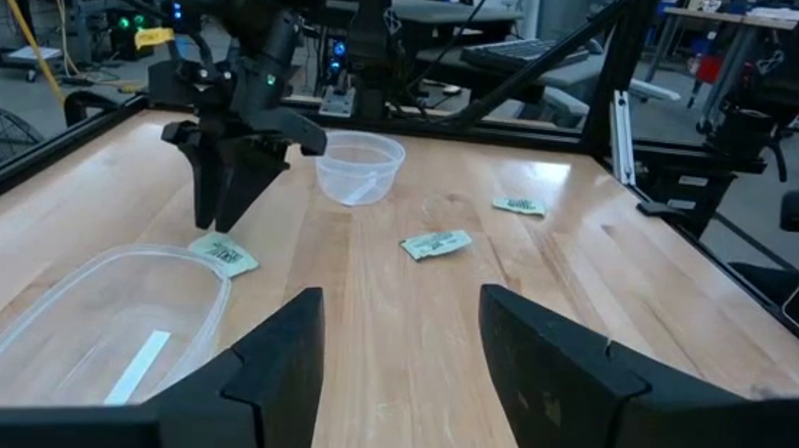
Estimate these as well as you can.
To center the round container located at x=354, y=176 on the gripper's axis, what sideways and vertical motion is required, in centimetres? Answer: To line the gripper up with the round container located at x=354, y=176 in its own frame, it should move 1 cm left and 7 cm down.
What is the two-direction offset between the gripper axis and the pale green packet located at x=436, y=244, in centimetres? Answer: Move the gripper 7 cm right and 12 cm down.
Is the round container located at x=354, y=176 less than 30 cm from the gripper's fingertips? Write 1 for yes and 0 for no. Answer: 0
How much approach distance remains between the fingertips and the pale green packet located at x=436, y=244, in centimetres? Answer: 32 cm along the approach axis.
